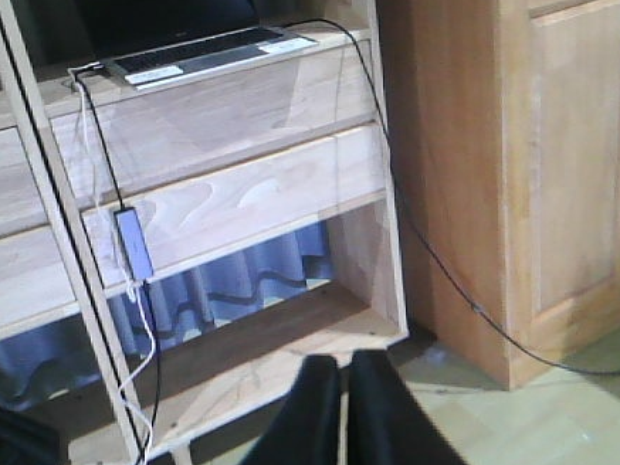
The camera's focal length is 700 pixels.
### Find the depth of the spot at (475, 331). Use feet.
5.0

### Find the depth of the spot at (310, 193). Use feet.
4.2

### Find the depth of the spot at (562, 430). Use feet.
4.4

### Find the depth of the spot at (517, 447). Use feet.
4.4

### Find the depth of the spot at (19, 409). Use feet.
4.9

### Find the depth of the spot at (4, 101). Use feet.
3.4

### What's the depth to the spot at (173, 329), in feet?
5.6

